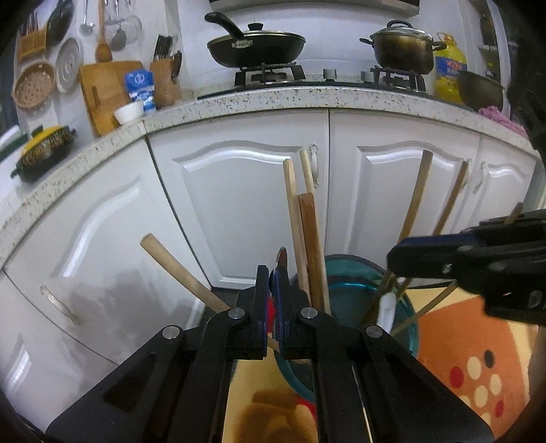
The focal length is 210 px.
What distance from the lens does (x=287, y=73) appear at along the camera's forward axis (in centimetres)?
57.7

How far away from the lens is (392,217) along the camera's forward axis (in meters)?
0.513

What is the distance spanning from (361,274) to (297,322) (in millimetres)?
113

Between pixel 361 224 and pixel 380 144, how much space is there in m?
0.231

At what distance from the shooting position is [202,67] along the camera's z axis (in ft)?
2.496

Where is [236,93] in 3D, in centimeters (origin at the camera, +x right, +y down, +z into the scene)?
(-6.7, -26.1, 36.3)

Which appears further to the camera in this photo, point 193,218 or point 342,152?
point 193,218

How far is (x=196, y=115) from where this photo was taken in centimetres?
38.6

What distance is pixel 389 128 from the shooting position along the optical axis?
14.35 inches

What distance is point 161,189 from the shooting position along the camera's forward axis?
1.754 ft

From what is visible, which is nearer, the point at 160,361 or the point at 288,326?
the point at 160,361

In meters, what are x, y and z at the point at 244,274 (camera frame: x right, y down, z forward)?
(-0.095, 0.191, 0.763)

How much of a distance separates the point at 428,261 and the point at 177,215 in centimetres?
64.7

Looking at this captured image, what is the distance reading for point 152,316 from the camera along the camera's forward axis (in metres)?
0.466

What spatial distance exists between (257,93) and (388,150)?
1.010 feet

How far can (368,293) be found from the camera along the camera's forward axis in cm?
16.8

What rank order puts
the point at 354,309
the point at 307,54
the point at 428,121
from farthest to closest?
the point at 307,54, the point at 428,121, the point at 354,309

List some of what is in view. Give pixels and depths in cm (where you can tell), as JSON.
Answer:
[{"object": "brown flat stick", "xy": [310, 245], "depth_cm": 14.7}, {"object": "white ceramic spoon", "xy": [385, 310], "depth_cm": 11.8}, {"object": "teal glass bowl", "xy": [351, 292]}, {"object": "speckled counter", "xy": [307, 97], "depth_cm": 33.9}, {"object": "wok", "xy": [256, 47], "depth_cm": 42.2}, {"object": "pot", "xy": [403, 51]}]
